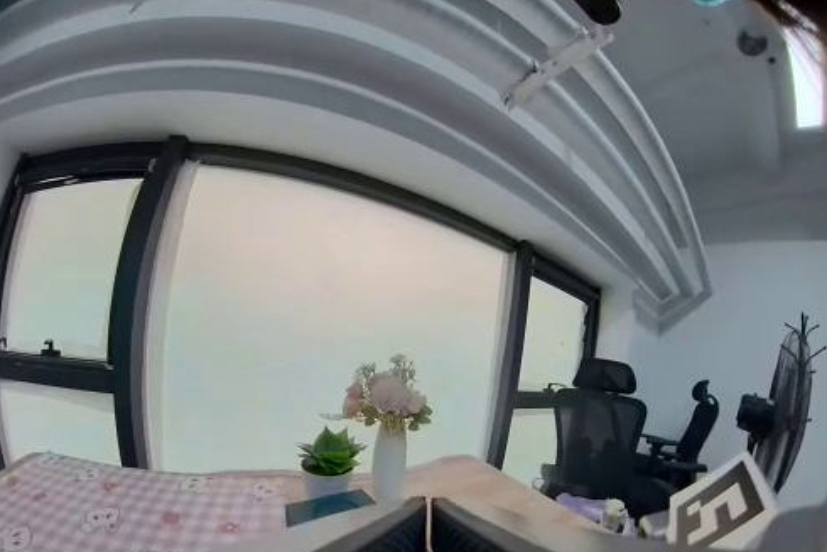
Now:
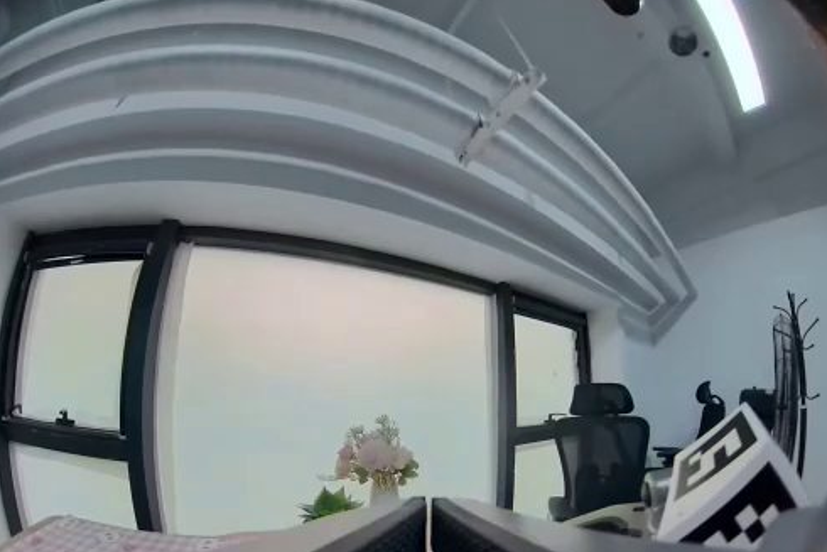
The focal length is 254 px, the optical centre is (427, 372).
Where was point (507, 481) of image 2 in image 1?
[500, 442]
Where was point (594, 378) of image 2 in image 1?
[599, 355]
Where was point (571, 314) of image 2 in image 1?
[586, 287]
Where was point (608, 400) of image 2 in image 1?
[609, 378]
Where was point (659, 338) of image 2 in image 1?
[666, 328]
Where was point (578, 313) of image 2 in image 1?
[593, 286]
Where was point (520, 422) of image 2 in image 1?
[521, 387]
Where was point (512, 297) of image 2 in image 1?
[532, 258]
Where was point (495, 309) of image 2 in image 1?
[513, 268]
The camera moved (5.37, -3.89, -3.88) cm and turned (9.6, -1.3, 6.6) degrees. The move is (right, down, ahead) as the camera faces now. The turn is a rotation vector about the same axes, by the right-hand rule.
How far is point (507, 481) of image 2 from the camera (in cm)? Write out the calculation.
Same point in image 1: (500, 442)
Lens distortion: too large to triangulate
Depth by eye ~ 130.9 cm
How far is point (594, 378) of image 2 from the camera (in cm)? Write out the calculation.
Same point in image 1: (599, 355)
Lens distortion: too large to triangulate
Depth by eye ~ 175.7 cm
